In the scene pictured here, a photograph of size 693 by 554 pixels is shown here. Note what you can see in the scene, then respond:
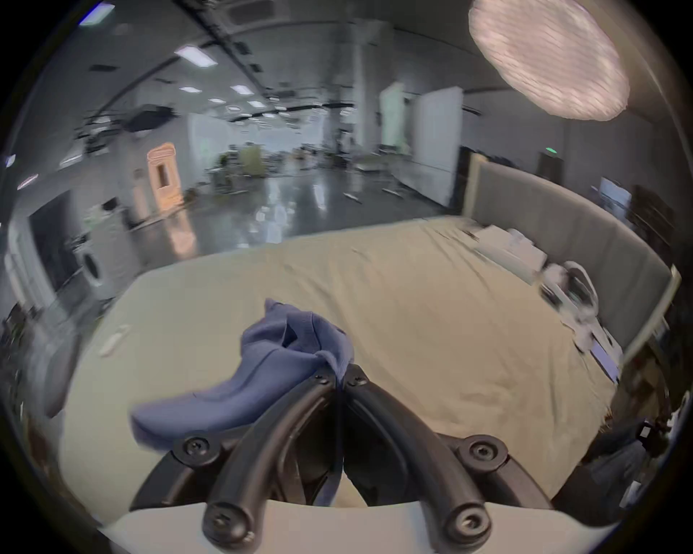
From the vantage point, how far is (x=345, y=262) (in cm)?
69.3

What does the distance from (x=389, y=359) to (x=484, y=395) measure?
0.208 meters

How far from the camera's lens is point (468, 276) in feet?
1.959

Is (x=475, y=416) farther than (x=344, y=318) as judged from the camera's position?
No

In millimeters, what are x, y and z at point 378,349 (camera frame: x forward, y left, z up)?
(405, -65, -149)

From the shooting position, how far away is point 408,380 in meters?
0.342

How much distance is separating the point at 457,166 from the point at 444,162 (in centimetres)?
28.5

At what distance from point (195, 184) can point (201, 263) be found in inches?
244.02

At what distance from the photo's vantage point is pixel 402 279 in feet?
1.958

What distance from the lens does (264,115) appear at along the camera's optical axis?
15.275 feet

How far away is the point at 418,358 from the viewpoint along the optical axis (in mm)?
380

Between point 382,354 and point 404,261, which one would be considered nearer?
point 382,354

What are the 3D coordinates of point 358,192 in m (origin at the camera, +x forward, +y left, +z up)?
(3.493, -0.219, 1.537)

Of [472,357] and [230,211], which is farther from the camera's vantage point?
[230,211]

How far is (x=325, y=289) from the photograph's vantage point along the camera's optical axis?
57.5 centimetres

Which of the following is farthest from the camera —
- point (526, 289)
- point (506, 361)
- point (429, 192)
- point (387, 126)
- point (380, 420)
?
point (387, 126)

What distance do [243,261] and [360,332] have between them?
1.841ft

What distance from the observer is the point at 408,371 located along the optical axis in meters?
0.357

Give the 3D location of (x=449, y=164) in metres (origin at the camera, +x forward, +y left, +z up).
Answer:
(2.255, -1.383, 1.526)

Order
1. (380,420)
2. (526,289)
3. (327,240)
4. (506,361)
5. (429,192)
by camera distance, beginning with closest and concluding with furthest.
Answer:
(380,420) < (506,361) < (526,289) < (327,240) < (429,192)

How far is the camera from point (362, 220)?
7.763 feet

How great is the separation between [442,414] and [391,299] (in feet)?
1.027

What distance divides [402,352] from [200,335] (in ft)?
1.638
